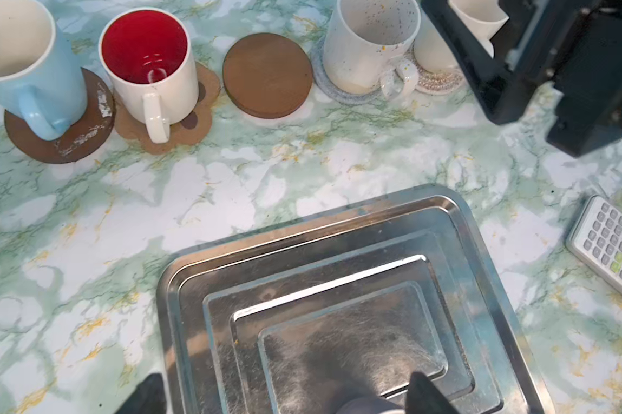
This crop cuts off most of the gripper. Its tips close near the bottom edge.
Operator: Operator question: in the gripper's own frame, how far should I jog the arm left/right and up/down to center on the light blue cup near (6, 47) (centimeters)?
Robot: The in-plane displacement from the gripper axis to the light blue cup near (6, 47) amounts to 25.9 cm to the left and 4.3 cm up.
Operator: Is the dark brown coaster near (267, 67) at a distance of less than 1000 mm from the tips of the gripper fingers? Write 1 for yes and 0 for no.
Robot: 1
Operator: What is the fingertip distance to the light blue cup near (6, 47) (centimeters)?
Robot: 40.0 cm, roughly.
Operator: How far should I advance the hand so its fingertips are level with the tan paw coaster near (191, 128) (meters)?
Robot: That'd be 0.339 m.
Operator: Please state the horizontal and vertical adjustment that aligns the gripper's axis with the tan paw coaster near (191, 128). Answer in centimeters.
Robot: Shift 10.0 cm to the left and 4.5 cm down.
